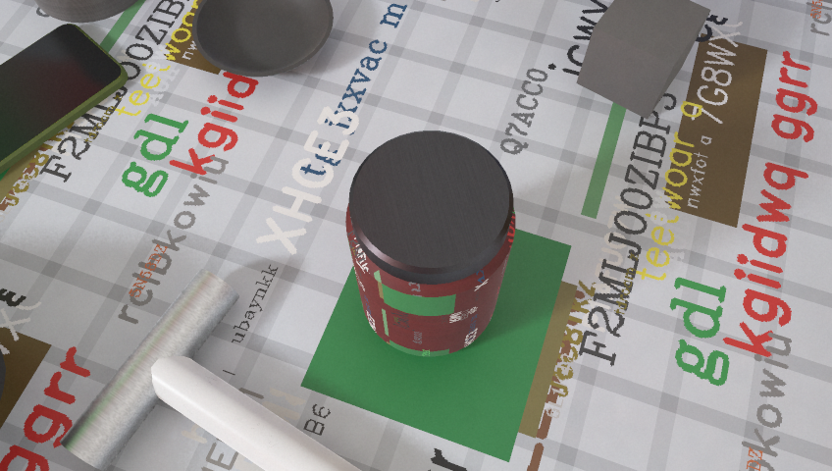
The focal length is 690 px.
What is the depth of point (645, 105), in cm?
44.2
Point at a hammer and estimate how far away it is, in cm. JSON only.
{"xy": [191, 393], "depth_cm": 34.7}
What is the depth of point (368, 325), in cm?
38.9
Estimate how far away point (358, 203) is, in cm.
29.3
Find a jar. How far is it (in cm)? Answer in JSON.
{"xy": [430, 239], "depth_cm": 28.5}
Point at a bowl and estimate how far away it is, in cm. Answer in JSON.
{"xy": [261, 33], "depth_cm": 48.1}
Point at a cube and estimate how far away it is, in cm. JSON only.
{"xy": [640, 50], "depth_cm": 41.0}
